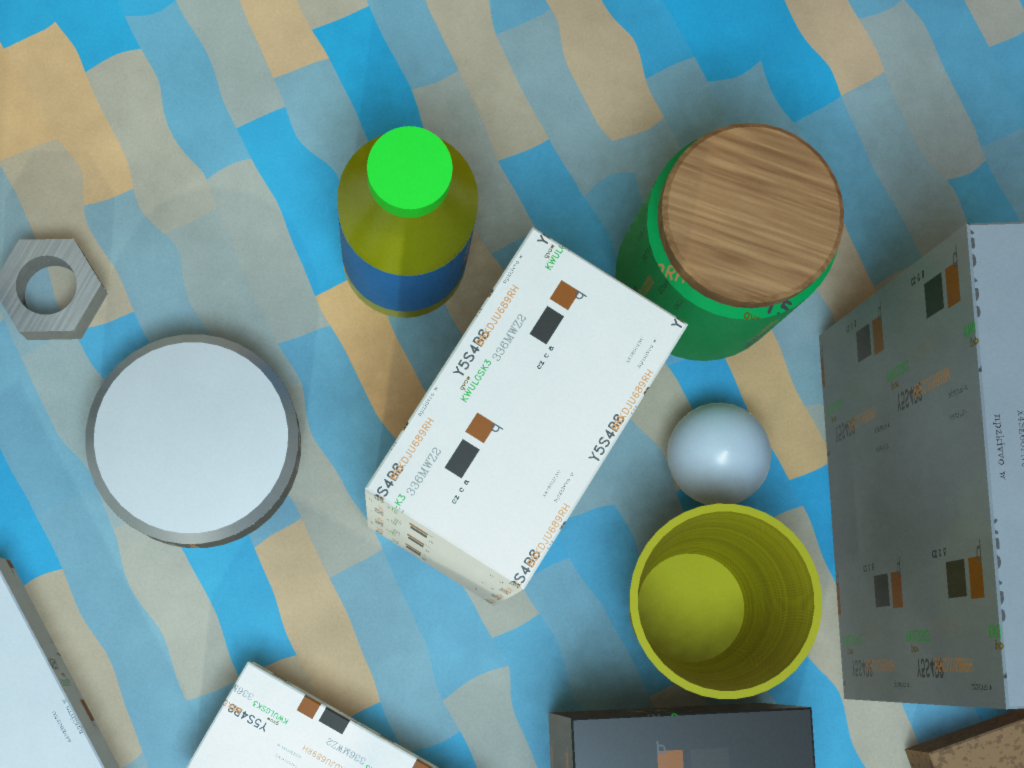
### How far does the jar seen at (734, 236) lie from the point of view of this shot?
About 0.70 m from the camera.

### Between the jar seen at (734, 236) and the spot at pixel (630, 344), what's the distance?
Somewhere around 0.08 m.

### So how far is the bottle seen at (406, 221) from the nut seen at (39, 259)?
Around 0.19 m.

